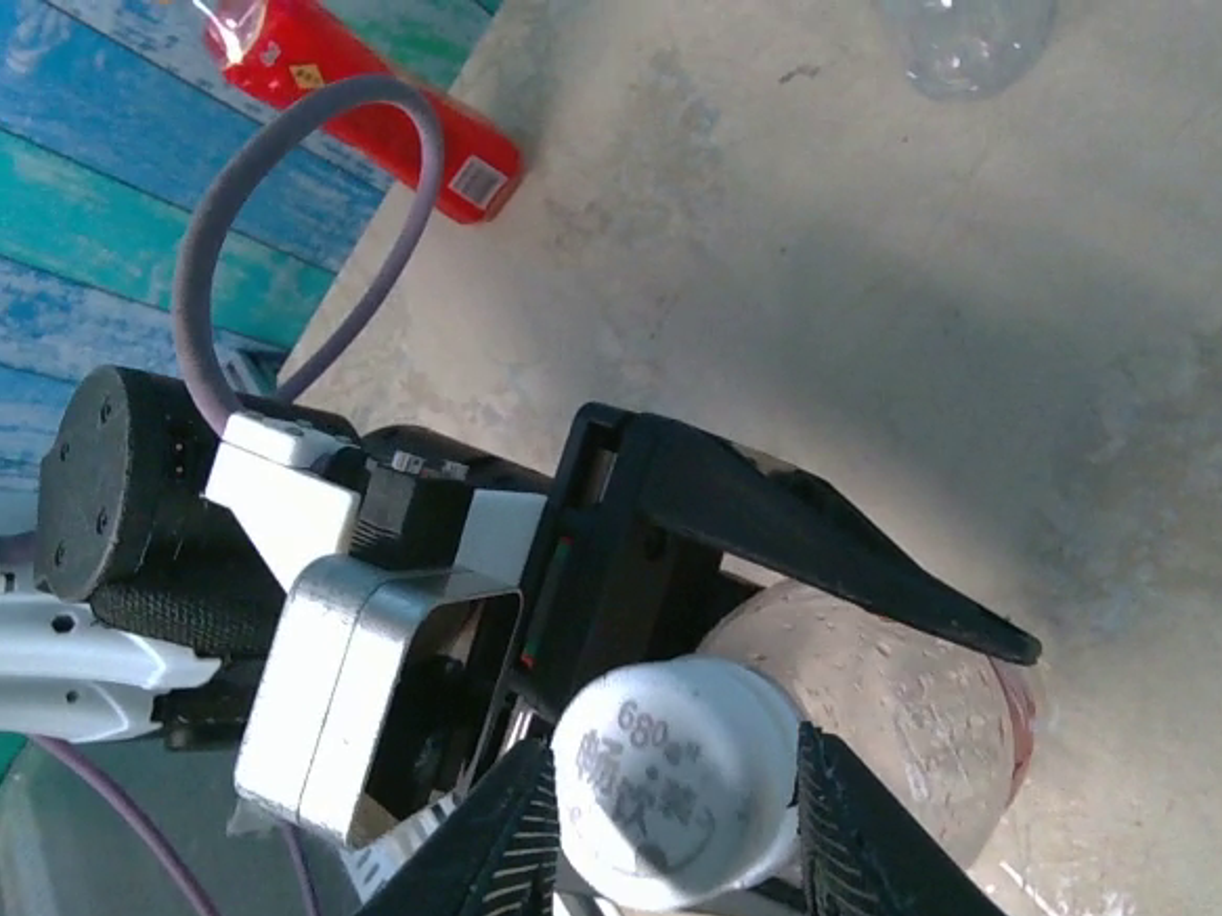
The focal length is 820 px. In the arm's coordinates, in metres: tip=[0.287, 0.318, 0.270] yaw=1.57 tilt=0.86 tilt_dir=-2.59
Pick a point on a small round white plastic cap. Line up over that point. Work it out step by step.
Small round white plastic cap: pixel (678, 749)
Spot straight below the gripper: (678, 777)
Offset right in the image ~ -0.001 m
Offset up in the image ~ 0.003 m
Image right, in the arm's axes = (cos(yaw), sin(yaw)) = (cos(1.57), sin(1.57)) = (0.001, 1.000)
Image up, in the arm's axes = (-sin(yaw), cos(yaw)) = (-1.000, 0.001)
Move = offset right * image right + offset up * image up = -0.001 * (0.001, 1.000) + 0.003 * (-1.000, 0.001) = (-0.003, -0.001) m
New position = tip + move = (0.287, 0.318) + (-0.003, -0.001) = (0.284, 0.317) m
Distance to move = sqrt((-0.003)**2 + (-0.001)**2) = 0.003 m
Lined up before the move (within 0.02 m)? 0.003 < 0.02, so yes
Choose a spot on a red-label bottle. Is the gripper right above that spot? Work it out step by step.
Red-label bottle: pixel (277, 51)
Spot straight below the gripper: (678, 777)
Offset right in the image ~ -0.280 m
Offset up in the image ~ 0.305 m
Image right, in the arm's axes = (cos(yaw), sin(yaw)) = (cos(1.57), sin(1.57)) = (0.001, 1.000)
Image up, in the arm's axes = (-sin(yaw), cos(yaw)) = (-1.000, 0.001)
Move = offset right * image right + offset up * image up = -0.280 * (0.001, 1.000) + 0.305 * (-1.000, 0.001) = (-0.305, -0.280) m
New position = tip + move = (0.287, 0.318) + (-0.305, -0.280) = (-0.018, 0.038) m
Distance to move = sqrt((-0.305)**2 + (-0.280)**2) = 0.414 m
Lined up (within 0.02 m)? 0.414 >= 0.02, so no
